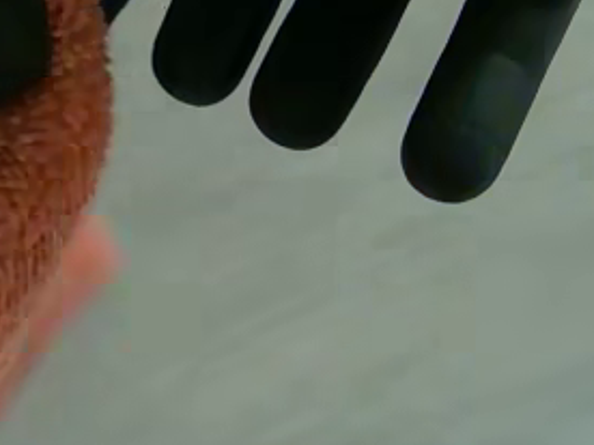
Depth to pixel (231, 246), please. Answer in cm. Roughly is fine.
About 47 cm.
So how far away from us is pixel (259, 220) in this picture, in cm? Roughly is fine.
Around 47 cm.
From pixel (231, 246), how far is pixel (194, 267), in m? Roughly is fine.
Just about 0.02 m.
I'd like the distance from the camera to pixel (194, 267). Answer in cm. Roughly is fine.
The depth is 47 cm.
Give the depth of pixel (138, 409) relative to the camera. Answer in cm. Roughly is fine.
Roughly 47 cm.
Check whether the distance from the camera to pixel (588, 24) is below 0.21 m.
No
